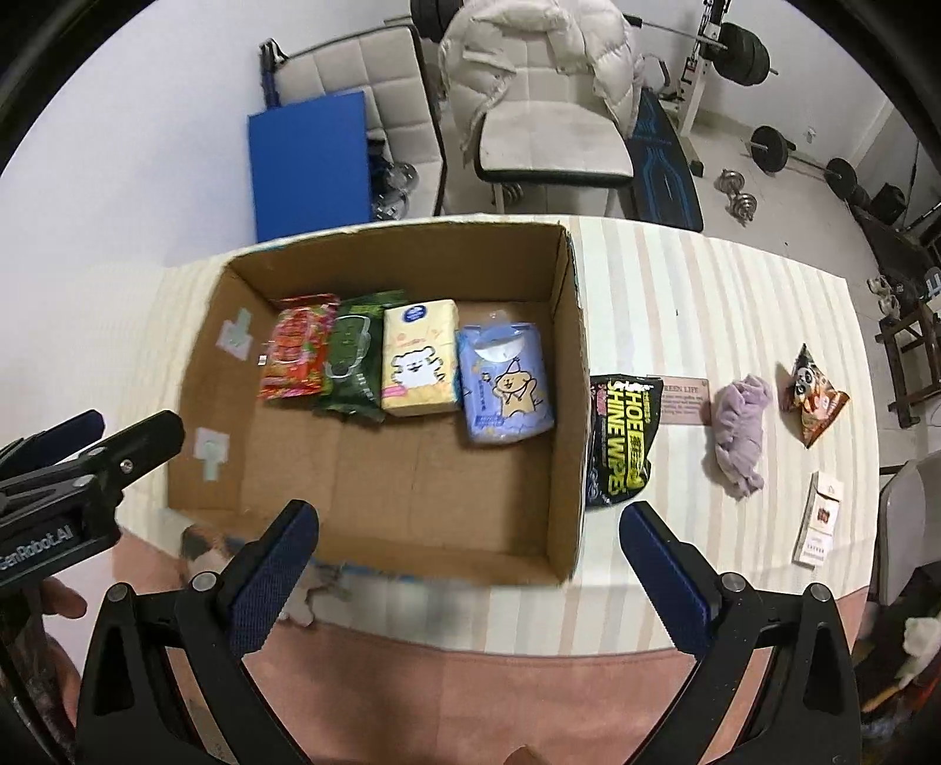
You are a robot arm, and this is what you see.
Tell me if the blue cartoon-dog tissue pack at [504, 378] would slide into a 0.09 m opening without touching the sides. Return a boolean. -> True
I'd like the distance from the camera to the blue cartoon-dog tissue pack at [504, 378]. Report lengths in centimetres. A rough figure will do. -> 30 cm.
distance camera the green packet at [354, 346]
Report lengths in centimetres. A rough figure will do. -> 30 cm.
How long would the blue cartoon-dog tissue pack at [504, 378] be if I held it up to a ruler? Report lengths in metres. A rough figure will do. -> 0.10 m.
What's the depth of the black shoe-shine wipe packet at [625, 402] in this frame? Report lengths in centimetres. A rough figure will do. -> 29 cm.
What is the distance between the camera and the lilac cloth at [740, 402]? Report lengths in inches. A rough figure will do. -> 10 in.
